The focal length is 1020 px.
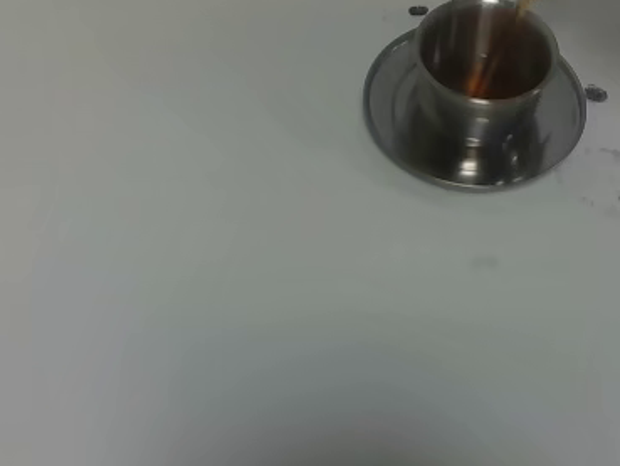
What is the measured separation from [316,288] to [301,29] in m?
0.13

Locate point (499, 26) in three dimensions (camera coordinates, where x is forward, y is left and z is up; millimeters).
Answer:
(373, -69, 75)

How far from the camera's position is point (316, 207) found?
37.1 centimetres

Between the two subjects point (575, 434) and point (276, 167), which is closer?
point (575, 434)

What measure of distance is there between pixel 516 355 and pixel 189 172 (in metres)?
0.14

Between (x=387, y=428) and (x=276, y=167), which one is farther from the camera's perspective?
(x=276, y=167)

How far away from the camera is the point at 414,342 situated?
335 mm

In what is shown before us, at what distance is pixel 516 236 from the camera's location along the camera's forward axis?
1.189ft

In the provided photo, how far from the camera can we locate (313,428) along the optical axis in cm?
31.6

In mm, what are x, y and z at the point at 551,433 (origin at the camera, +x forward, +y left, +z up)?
(314, -76, -63)

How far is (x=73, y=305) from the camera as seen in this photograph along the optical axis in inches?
13.58

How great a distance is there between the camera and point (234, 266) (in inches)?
13.97

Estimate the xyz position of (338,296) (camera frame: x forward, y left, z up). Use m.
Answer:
(0.347, -0.010, -0.022)

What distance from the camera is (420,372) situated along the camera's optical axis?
0.33 metres

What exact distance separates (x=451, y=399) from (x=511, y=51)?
5.17 inches

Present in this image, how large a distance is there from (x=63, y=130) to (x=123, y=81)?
33 millimetres

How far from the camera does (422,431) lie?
1.034 ft

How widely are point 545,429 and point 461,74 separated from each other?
0.14 meters

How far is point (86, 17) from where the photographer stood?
43.4 centimetres

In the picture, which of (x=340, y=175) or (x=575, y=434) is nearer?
(x=575, y=434)
